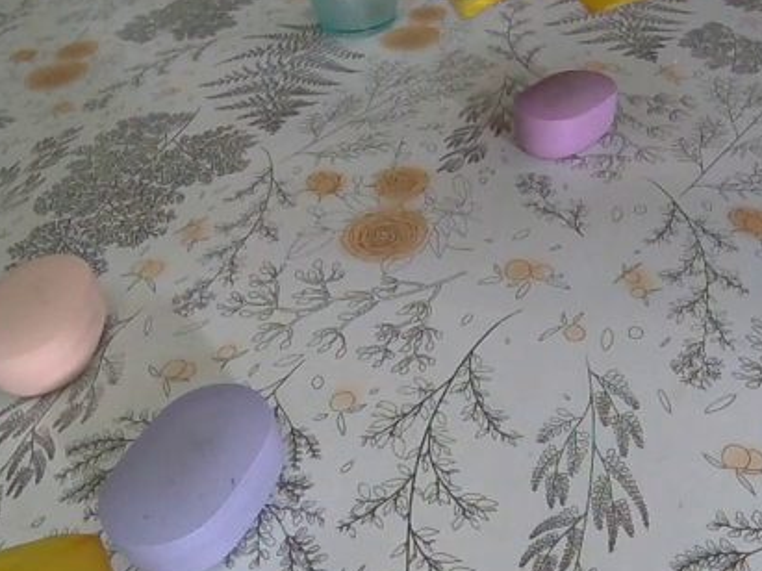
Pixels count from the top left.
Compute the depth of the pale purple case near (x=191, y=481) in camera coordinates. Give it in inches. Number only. 8.0
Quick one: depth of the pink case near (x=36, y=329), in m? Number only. 0.257
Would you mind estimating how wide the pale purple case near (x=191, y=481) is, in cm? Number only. 5.8
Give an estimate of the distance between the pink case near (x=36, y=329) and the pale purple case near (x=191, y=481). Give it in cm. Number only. 10.2
